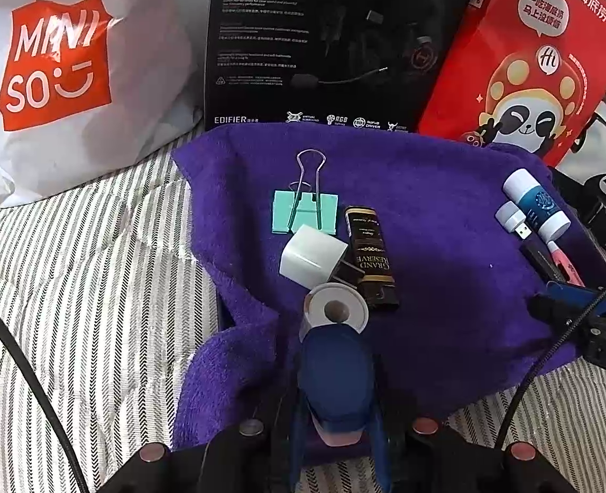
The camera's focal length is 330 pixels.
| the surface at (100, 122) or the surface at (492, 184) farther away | the surface at (492, 184) |
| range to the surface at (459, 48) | 22.9 cm |
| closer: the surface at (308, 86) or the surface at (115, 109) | the surface at (115, 109) |
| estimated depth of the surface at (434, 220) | 24.0 cm |
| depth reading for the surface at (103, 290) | 17.2 cm |
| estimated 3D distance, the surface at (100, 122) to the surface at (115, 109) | 1.3 cm |
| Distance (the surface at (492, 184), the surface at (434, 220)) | 10.9 cm |
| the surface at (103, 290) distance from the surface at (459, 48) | 33.5 cm |
